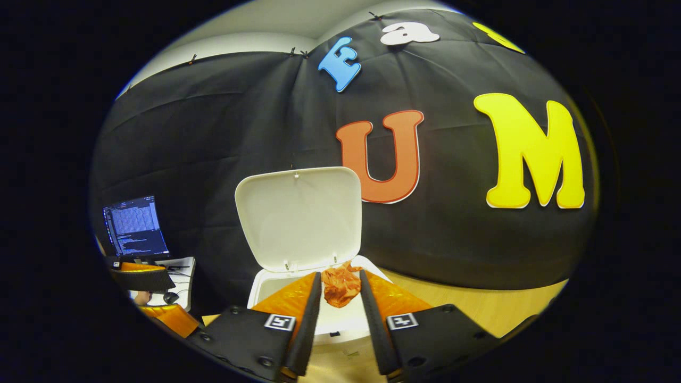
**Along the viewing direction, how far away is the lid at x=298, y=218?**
Roughly 249 mm

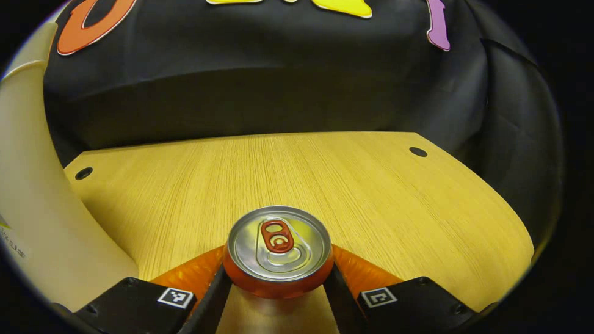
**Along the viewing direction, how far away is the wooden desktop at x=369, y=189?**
Roughly 281 mm

